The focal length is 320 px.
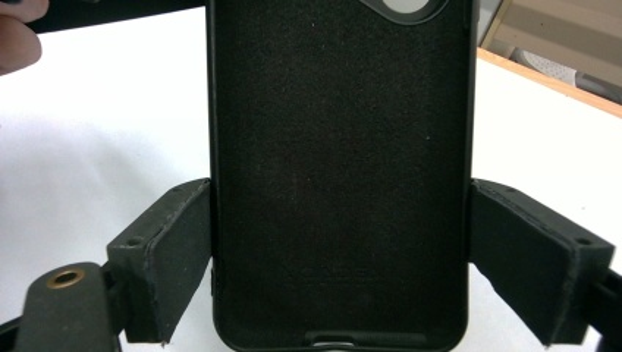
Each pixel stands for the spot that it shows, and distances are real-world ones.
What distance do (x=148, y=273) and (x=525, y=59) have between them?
83.77 inches

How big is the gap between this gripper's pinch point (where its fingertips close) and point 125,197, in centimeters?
14.8

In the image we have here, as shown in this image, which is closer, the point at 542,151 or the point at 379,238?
the point at 379,238

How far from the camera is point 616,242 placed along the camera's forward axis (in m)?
0.21

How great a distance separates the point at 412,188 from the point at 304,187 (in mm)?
32

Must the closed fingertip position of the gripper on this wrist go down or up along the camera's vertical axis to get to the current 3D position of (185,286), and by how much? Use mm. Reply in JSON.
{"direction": "down", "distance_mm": 20}

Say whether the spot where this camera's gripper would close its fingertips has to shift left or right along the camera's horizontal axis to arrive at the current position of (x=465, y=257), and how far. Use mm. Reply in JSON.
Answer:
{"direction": "right", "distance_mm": 36}

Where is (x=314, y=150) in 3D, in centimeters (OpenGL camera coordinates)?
(0.1, 0.8, -9.7)

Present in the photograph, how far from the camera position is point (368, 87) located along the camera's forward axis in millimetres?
99

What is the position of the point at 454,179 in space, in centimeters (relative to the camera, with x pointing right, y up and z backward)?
(4.3, -0.1, -9.4)

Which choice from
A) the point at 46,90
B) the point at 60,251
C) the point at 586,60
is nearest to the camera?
the point at 60,251

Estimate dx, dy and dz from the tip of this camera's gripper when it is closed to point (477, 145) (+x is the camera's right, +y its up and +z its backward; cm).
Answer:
(13.4, 3.2, -15.9)

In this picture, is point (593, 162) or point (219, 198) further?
point (593, 162)

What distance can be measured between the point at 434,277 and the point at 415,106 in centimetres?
5.1

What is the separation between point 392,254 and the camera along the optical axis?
0.302 ft

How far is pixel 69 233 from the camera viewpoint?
0.17 metres

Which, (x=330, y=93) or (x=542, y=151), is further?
(x=542, y=151)

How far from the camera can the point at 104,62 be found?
0.30m

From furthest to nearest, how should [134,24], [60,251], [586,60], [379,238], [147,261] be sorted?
[586,60]
[134,24]
[60,251]
[379,238]
[147,261]

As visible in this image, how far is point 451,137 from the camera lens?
0.10m

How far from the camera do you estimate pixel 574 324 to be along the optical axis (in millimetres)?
64

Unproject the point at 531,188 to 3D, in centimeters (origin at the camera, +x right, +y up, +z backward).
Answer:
(16.9, -1.0, -24.2)

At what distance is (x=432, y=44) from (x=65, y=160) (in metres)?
0.23

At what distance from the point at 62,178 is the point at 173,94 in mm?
111

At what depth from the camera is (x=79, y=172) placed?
0.669ft

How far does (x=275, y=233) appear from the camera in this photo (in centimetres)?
9.3

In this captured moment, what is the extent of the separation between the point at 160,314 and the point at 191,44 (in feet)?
1.11
